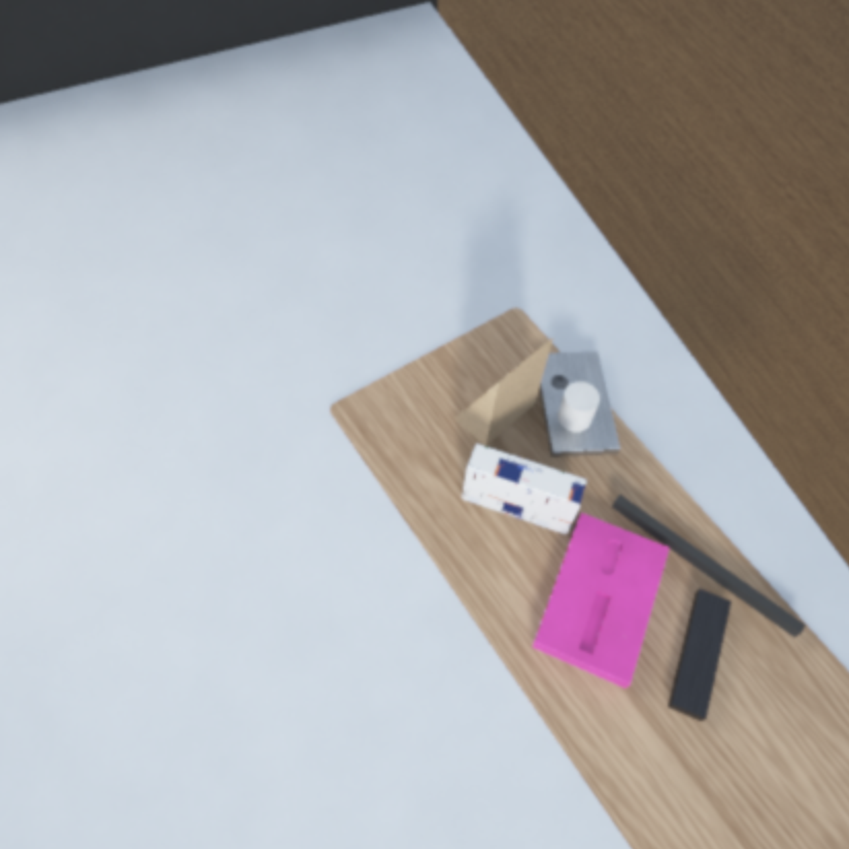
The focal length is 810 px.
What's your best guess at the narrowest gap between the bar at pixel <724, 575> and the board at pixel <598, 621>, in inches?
0.3 in
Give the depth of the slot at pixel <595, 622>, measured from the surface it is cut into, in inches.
0.2 in
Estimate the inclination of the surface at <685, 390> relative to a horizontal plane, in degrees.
0 degrees
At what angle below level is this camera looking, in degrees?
60 degrees
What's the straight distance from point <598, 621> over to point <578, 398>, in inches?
7.1 in
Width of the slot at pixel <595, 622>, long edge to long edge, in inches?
0.4 in
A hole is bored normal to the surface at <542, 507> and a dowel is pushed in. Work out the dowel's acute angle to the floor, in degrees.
0 degrees
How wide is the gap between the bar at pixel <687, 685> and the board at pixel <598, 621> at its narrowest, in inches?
1.2 in
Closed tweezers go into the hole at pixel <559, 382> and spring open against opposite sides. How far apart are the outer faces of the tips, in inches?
0.6 in
